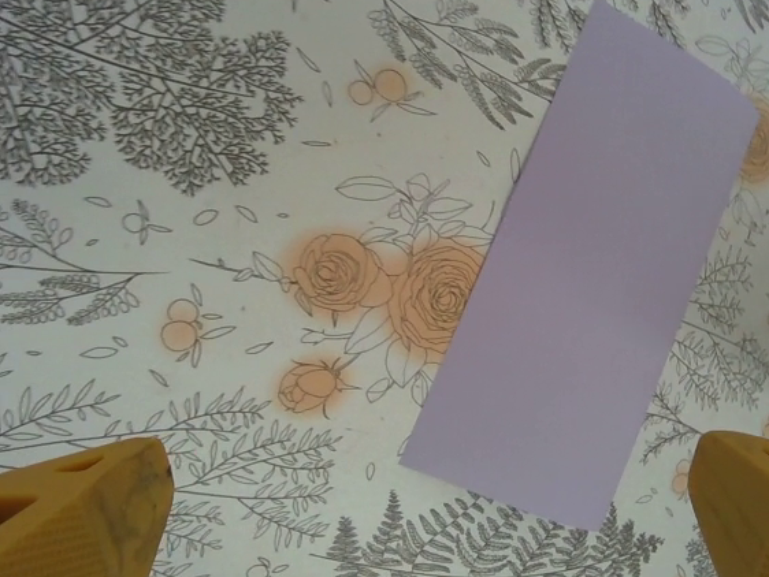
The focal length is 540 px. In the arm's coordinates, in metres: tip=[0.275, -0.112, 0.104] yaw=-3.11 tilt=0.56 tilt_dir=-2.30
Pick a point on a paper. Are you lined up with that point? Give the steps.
Paper: at (531, 417)
Going straight down, the gripper lands at: (317, 354)
Error right in the picture ≈ 0.086 m
Error up in the picture ≈ -0.036 m
Picture right, in the arm's axes = (cos(yaw), sin(yaw)) = (cos(-3.11), sin(-3.11)) = (-1.000, -0.032)
Picture up, in the arm's axes = (-sin(yaw), cos(yaw)) = (0.032, -1.000)
Move = error right × picture right + error up × picture up = 0.086 × (-1.000, -0.032) + (-0.036) × (0.032, -1.000) = (-0.087, 0.033) m
Goal = tip + move = (0.275, -0.112) + (-0.087, 0.033) = (0.188, -0.079) m
Distance to move = √((-0.087)² + 0.033²) = 0.093 m
Lined up (within 0.02 m)? 0.093 ≥ 0.02, so no
